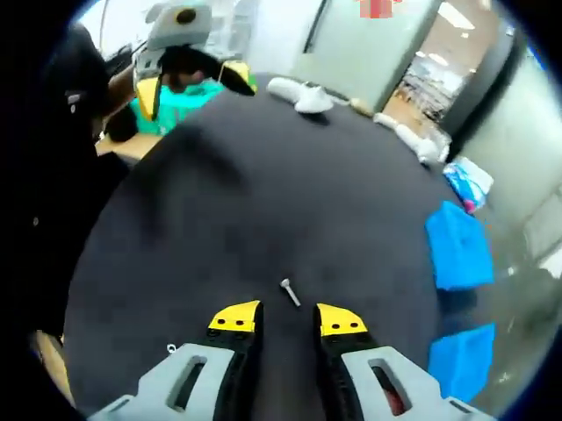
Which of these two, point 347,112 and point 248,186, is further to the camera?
point 347,112

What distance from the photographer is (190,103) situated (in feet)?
3.079

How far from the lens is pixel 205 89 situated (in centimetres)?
105.6

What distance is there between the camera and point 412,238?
0.695ft

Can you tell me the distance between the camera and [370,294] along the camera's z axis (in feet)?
0.520

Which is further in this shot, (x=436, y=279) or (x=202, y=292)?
(x=436, y=279)

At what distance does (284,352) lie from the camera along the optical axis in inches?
4.59

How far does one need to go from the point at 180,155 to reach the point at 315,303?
214mm

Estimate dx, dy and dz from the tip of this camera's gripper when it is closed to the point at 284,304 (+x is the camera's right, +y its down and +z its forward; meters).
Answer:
(-0.016, 0.015, 0.009)

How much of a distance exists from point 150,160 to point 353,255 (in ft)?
0.839

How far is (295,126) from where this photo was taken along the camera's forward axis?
10.48 inches

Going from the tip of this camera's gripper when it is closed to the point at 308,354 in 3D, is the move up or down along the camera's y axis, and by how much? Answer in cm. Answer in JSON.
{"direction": "down", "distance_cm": 5.6}

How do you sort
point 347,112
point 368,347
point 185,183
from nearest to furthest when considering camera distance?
point 368,347
point 185,183
point 347,112

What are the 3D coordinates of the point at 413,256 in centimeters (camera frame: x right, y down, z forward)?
(15.8, 5.1, 19.6)

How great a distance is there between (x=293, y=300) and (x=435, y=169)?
475mm

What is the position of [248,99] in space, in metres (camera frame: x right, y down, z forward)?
(-0.076, -0.214, 0.286)

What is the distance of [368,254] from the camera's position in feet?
0.593

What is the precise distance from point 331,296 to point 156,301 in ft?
0.486

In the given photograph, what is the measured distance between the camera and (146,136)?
114.8 centimetres

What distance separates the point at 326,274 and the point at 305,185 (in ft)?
0.326

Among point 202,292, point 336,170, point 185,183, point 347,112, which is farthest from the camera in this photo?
point 347,112

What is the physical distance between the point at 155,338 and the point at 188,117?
0.944 feet

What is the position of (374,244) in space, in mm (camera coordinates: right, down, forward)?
(94, 31, 189)

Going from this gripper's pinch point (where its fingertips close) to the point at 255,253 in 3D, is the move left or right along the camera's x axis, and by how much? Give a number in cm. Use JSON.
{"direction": "left", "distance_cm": 4.0}

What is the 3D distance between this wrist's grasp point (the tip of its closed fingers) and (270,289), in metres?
0.030

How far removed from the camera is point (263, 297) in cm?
13.6

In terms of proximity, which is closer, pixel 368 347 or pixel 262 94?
pixel 368 347
